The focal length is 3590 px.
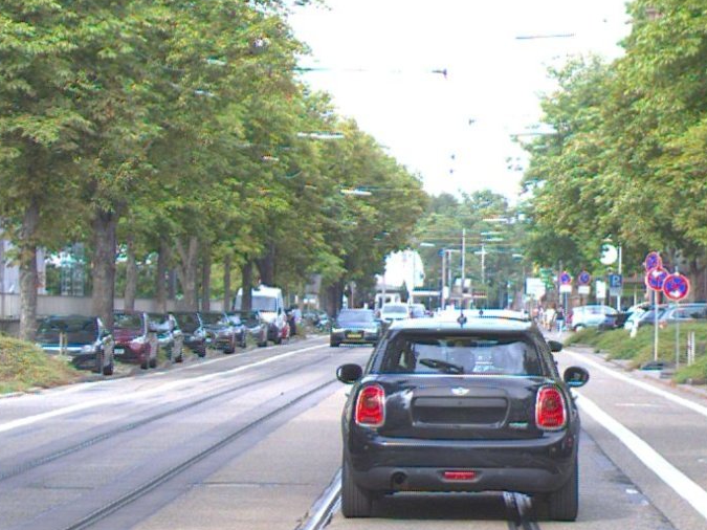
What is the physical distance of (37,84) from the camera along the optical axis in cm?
7245

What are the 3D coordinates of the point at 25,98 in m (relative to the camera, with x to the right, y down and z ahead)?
(-6.62, -3.32, 72.57)

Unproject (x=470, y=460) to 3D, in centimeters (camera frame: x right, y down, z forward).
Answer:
(81, 133, 2455)

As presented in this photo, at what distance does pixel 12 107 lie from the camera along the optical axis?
7360 cm

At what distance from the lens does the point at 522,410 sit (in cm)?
2456

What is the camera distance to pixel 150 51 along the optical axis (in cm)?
7592

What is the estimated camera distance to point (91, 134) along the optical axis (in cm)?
7254

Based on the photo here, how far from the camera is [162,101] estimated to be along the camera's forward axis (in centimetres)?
7447

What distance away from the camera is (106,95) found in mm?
73152

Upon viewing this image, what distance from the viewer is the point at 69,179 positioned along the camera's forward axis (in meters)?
74.1

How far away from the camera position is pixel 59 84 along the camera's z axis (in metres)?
72.8
